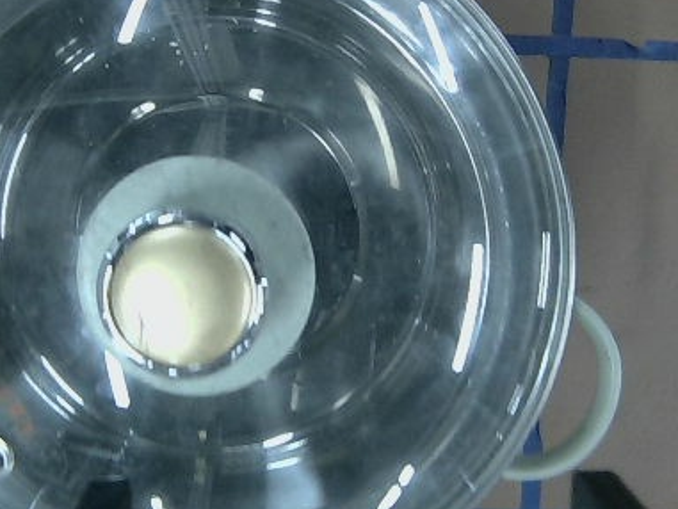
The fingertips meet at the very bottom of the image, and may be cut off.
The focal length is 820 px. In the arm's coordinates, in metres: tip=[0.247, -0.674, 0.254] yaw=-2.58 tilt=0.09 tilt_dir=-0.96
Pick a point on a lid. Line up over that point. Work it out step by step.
Lid: at (205, 216)
Spot straight below the gripper: (319, 337)
Error right in the image ~ -0.034 m
Error up in the image ~ 0.055 m
Image right, in the arm's axes = (cos(yaw), sin(yaw)) = (cos(-2.58), sin(-2.58)) = (-0.846, -0.533)
Image up, in the arm's axes = (-sin(yaw), cos(yaw)) = (0.533, -0.846)
Move = error right * image right + error up * image up = -0.034 * (-0.846, -0.533) + 0.055 * (0.533, -0.846) = (0.058, -0.028) m
Goal = tip + move = (0.247, -0.674) + (0.058, -0.028) = (0.305, -0.702) m
Length of the move = sqrt(0.058**2 + (-0.028)**2) = 0.064 m
Lined up before the move (within 0.02 m)? 0.064 >= 0.02, so no
